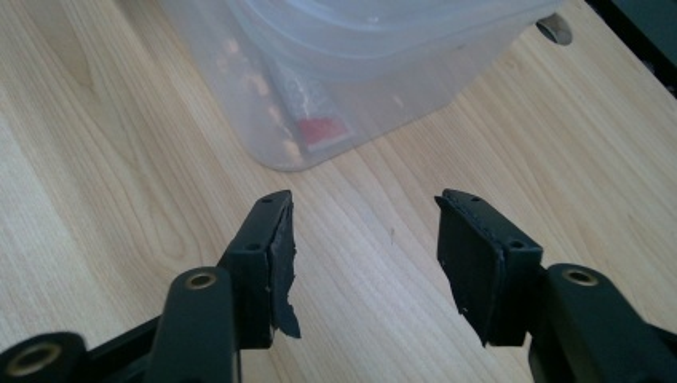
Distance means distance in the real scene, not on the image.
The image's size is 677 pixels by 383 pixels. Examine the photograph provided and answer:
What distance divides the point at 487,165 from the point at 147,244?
22.1 cm

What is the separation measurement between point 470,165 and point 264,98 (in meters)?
0.15

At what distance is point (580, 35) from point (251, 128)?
36.0 cm

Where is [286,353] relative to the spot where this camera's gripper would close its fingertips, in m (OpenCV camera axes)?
(-0.033, 0.072, 0.054)

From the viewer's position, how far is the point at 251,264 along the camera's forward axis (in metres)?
0.07

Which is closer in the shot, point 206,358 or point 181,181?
point 206,358

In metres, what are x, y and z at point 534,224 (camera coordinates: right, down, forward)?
(0.138, 0.023, 0.243)

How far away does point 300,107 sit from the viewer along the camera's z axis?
0.22 meters

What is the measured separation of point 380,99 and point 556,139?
0.16 m

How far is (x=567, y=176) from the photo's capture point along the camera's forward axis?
10.72 inches

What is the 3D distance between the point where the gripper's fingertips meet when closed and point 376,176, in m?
0.11

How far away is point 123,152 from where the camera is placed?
17.8cm

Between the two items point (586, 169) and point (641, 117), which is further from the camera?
point (641, 117)

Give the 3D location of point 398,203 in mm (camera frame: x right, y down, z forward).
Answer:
(38, 7, 216)

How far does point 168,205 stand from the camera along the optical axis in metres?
0.17

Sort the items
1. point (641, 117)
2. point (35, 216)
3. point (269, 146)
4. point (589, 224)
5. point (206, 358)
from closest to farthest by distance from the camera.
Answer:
point (206, 358) → point (35, 216) → point (269, 146) → point (589, 224) → point (641, 117)

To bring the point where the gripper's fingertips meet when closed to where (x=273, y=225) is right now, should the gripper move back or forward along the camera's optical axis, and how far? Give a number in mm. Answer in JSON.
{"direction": "back", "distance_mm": 29}

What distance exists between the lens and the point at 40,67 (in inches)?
7.15

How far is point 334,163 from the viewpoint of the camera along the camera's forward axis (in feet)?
0.70

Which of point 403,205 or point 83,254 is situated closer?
point 83,254

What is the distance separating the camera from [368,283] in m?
0.19

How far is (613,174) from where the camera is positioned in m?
0.29

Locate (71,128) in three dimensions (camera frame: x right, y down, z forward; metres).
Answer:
(-0.135, -0.032, 0.175)

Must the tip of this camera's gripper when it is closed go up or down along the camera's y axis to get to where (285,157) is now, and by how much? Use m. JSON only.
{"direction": "up", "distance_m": 0.027}

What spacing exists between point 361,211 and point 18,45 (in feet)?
0.67

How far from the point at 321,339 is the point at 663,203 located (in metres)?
0.32

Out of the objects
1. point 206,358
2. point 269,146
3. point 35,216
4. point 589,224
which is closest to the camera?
point 206,358
